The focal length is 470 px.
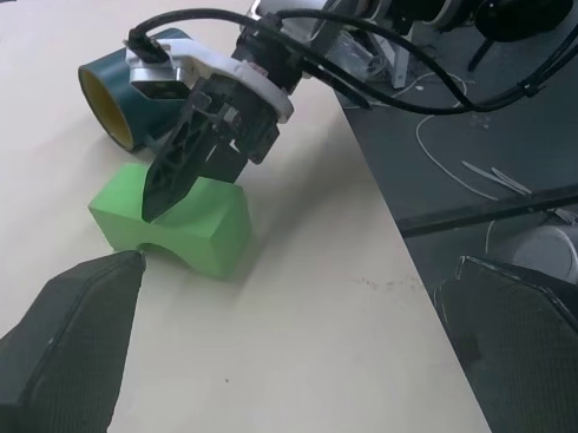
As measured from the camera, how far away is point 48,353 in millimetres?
60

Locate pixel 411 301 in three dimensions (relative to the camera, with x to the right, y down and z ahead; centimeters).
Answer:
(7.8, 5.5, 30.0)

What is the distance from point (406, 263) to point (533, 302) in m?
0.247

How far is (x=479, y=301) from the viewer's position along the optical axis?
0.094 m

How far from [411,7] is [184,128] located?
0.624 ft

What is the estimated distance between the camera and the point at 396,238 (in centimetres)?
33.6

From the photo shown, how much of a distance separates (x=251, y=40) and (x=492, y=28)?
0.177 metres

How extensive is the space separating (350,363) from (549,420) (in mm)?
211

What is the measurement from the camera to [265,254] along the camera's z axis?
33.5 centimetres

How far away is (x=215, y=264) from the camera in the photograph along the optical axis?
12.14 inches

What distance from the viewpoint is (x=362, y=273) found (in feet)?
1.042

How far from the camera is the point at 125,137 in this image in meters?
0.420

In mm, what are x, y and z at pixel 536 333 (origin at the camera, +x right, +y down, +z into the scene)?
(40, 19, 76)

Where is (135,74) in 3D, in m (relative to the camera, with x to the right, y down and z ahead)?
(-0.102, -0.094, 0.309)

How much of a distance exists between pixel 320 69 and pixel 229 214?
112mm

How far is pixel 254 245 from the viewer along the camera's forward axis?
341 mm

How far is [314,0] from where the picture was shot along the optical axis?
284mm

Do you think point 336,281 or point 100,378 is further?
point 336,281

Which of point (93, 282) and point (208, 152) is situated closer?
point (93, 282)

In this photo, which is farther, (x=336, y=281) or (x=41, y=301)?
(x=336, y=281)

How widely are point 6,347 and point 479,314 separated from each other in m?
0.083
